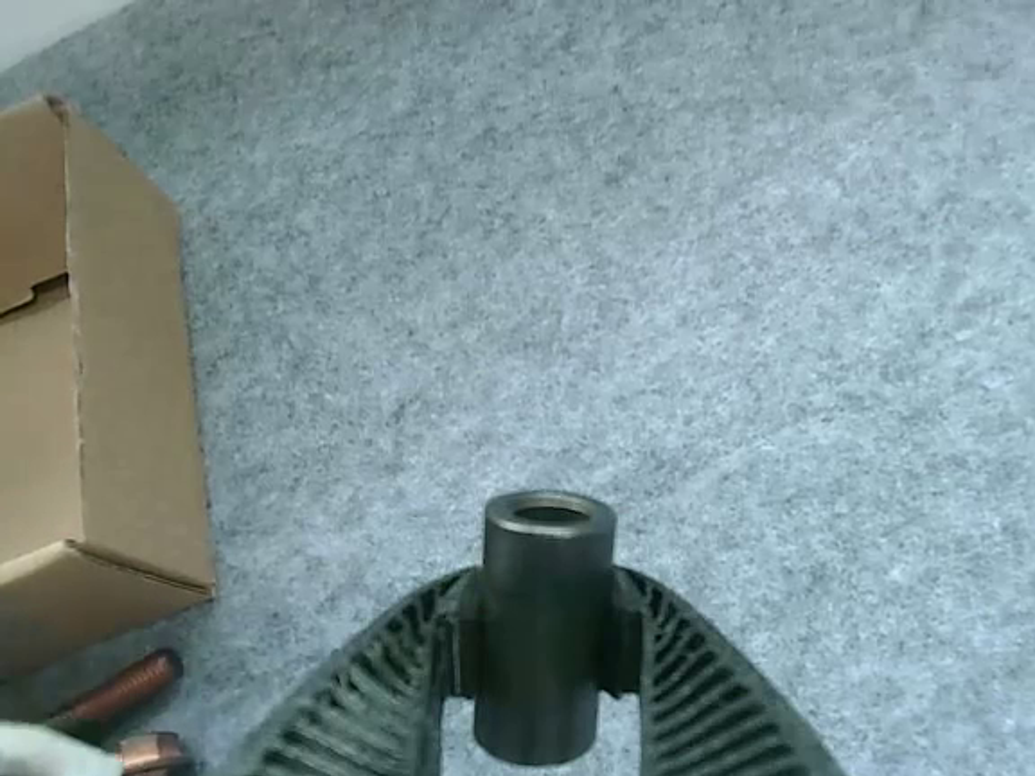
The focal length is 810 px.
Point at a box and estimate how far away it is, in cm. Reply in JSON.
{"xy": [105, 552], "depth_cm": 19.1}
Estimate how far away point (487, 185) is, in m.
0.267
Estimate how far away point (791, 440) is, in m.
0.211
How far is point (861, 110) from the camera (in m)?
0.247
